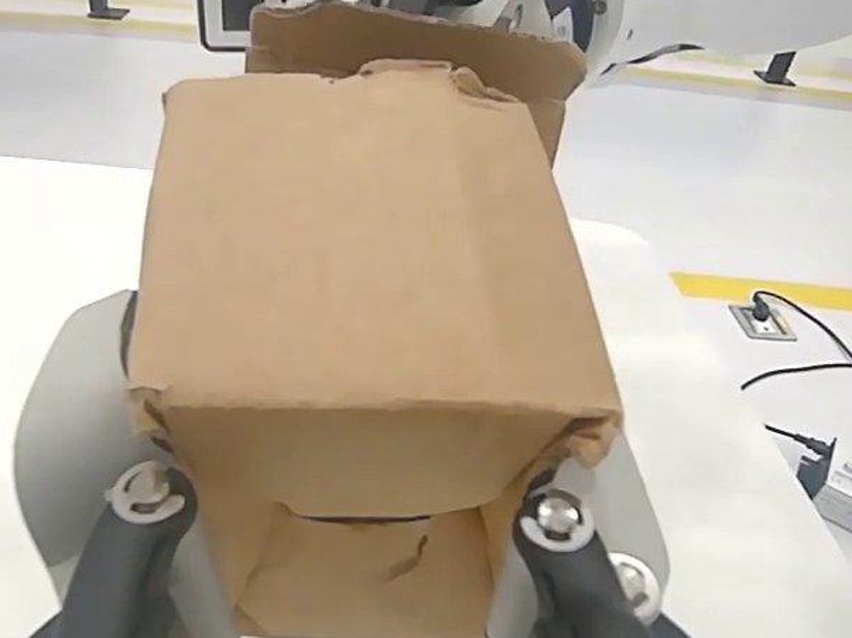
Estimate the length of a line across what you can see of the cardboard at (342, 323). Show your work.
Physical span ~ 6.9 cm
Edge pixels: (135, 319), (598, 328)
Span in pixels = sqrt((598 - 135)**2 + (328 - 319)**2) = 463 px
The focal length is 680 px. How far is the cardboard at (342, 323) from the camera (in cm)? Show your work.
Distance from the camera = focal length * physical span / span in pixels = 680 * 6.9 / 463 = 10.1 cm
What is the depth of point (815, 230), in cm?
191.0
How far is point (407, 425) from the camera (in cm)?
9.6
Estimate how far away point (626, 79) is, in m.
2.747
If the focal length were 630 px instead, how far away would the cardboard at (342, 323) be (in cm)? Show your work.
Distance from the camera = focal length * physical span / span in pixels = 630 * 6.9 / 463 = 9.4 cm
